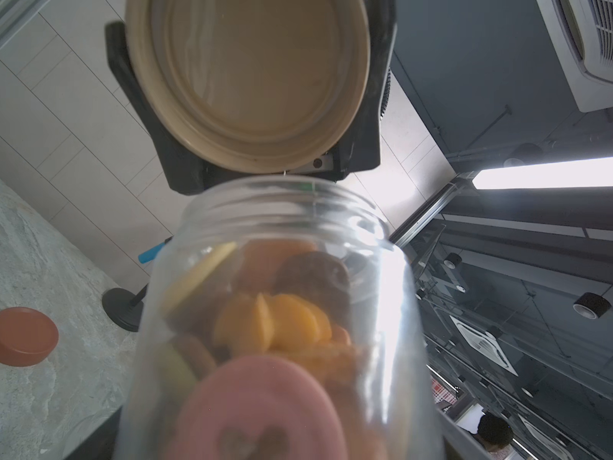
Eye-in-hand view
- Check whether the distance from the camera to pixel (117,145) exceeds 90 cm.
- no
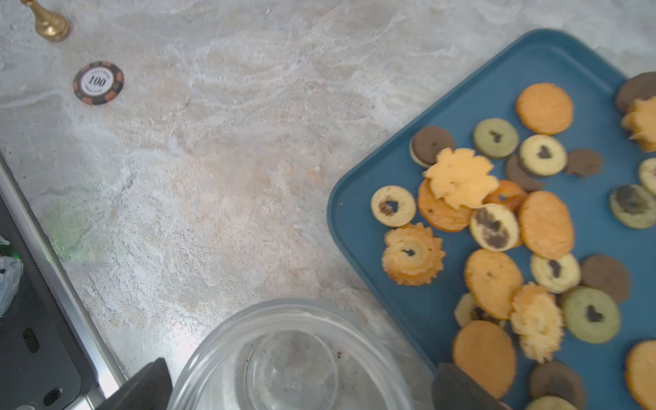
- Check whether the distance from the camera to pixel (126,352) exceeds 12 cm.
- yes
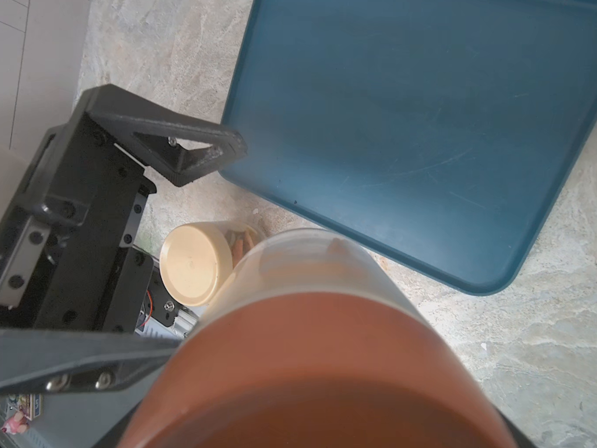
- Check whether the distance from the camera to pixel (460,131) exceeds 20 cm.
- yes
